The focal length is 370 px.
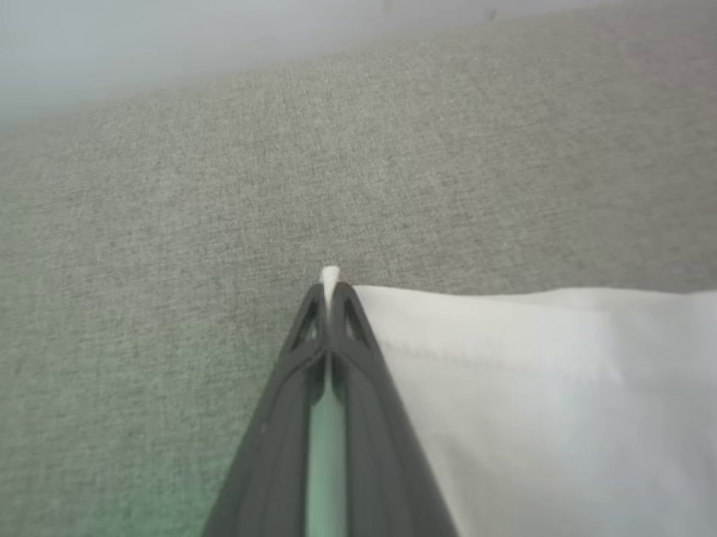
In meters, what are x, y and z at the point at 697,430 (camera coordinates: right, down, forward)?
(0.077, 0.037, 0.083)

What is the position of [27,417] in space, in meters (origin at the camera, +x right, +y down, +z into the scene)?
(-0.085, 0.038, 0.080)

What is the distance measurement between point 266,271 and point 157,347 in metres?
0.035

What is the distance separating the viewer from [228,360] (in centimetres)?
8.7

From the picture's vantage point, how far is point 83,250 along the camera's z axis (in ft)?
0.331

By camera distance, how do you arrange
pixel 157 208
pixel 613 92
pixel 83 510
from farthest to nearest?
pixel 613 92 → pixel 157 208 → pixel 83 510

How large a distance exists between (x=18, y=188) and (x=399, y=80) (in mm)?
143

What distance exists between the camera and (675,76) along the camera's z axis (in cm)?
13.9

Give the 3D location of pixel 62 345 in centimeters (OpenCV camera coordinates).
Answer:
(-8.0, 2.1, 8.8)

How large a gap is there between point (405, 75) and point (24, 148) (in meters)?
0.148

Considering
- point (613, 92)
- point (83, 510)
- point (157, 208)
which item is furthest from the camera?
point (613, 92)

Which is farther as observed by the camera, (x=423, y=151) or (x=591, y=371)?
(x=423, y=151)

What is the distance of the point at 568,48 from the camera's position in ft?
0.484

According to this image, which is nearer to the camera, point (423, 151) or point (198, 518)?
point (198, 518)

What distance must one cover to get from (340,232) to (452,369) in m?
0.048

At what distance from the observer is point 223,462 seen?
0.078 metres

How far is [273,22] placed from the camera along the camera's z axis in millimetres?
253

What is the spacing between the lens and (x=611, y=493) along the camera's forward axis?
7.6 cm

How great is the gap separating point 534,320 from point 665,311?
0.110 feet

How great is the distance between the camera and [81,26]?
0.218 m

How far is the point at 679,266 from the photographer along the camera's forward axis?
101mm

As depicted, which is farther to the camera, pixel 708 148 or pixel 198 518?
pixel 708 148
